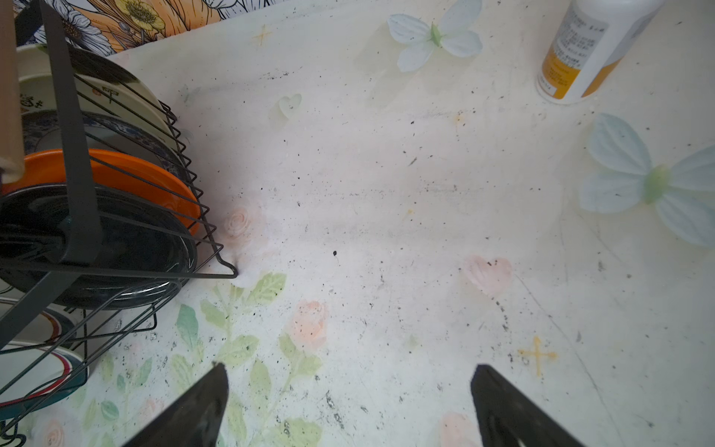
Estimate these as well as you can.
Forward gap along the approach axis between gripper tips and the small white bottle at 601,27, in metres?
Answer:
~0.142 metres
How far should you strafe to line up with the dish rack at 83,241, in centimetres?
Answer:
16.0 centimetres left
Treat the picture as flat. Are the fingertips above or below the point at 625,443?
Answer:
above
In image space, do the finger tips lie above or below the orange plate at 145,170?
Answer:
below
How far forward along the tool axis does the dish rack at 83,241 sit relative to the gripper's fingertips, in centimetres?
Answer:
~7.5 centimetres
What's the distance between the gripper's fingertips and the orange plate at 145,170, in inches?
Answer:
~10.2 inches
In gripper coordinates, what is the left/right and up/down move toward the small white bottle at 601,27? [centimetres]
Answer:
16.8 centimetres right, 12.9 centimetres up
